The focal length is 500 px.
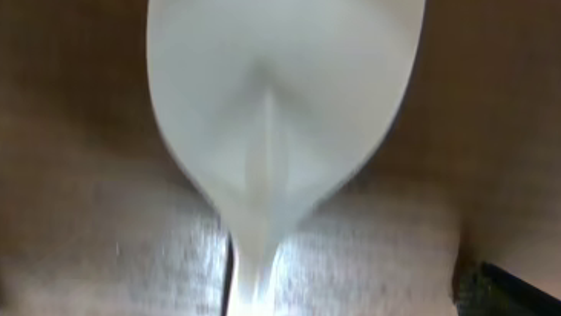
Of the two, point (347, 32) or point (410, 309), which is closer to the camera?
point (347, 32)

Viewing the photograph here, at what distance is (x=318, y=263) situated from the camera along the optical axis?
9.8 centimetres

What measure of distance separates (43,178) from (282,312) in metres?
0.05

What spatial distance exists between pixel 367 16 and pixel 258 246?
0.04m

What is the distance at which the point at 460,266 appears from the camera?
10.3 centimetres

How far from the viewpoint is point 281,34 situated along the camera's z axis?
0.236 feet

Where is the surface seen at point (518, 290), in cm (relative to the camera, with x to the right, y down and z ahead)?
(3.7, 2.1, 8.6)

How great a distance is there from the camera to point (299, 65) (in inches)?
2.93

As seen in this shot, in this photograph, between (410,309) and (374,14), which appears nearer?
(374,14)

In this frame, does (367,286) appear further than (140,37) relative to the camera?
Yes

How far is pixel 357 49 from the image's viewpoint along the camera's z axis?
7.5 cm

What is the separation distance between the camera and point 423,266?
10.2 centimetres

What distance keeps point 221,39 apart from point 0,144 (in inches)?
1.69

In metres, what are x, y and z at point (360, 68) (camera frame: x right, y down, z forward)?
(0.012, -0.014, 0.076)

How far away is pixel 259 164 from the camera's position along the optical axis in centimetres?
8.0

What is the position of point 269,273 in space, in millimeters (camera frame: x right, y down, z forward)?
(-3, 22, 96)

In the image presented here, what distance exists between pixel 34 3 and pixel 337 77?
4.8 cm

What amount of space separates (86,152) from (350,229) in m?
0.05

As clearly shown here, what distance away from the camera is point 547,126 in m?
0.09

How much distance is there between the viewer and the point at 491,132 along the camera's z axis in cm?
9.1

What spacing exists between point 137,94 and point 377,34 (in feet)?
0.13
